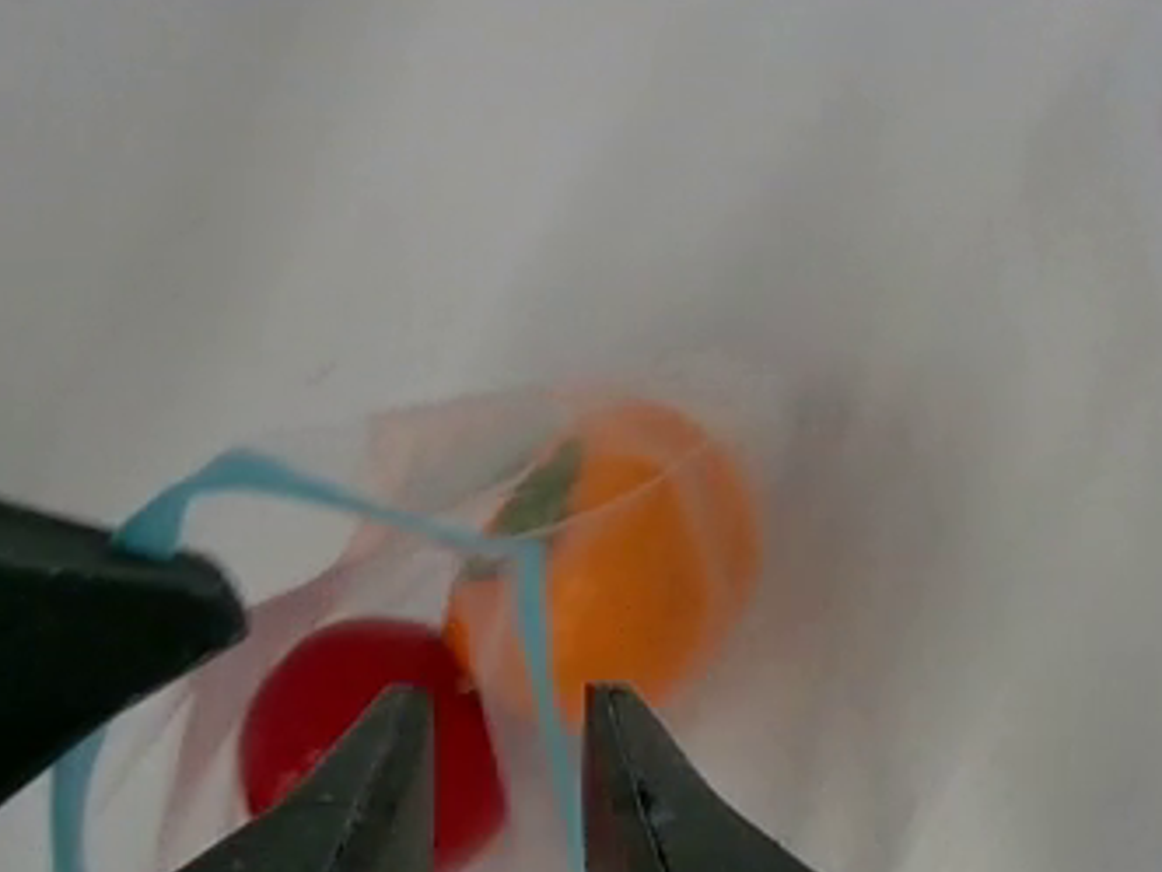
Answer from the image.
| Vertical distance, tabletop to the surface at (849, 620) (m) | 0.000 |
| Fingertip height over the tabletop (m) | 0.241 |
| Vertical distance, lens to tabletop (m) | 0.377 |
